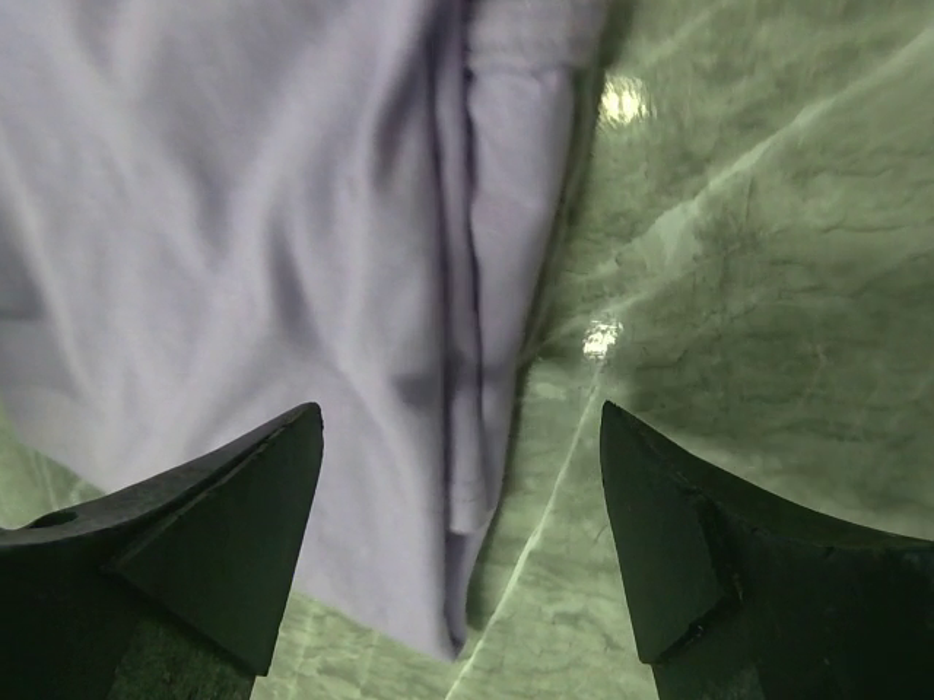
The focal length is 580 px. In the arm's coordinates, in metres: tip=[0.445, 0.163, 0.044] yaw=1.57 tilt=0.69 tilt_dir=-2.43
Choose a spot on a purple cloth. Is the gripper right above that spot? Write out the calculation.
Purple cloth: pixel (273, 204)
Where the gripper would land: (482, 397)
Offset right in the picture ≈ -0.061 m
Offset up in the picture ≈ 0.051 m
Picture right, in the arm's axes = (cos(yaw), sin(yaw)) = (cos(1.57), sin(1.57)) = (0.001, 1.000)
Picture up, in the arm's axes = (-sin(yaw), cos(yaw)) = (-1.000, 0.001)
Move = offset right × picture right + offset up × picture up = -0.061 × (0.001, 1.000) + 0.051 × (-1.000, 0.001) = (-0.051, -0.061) m
Target = tip + move = (0.445, 0.163) + (-0.051, -0.061) = (0.394, 0.102) m
Distance to move = √((-0.051)² + (-0.061)²) = 0.080 m
Lined up (within 0.02 m)? 0.080 ≥ 0.02, so no
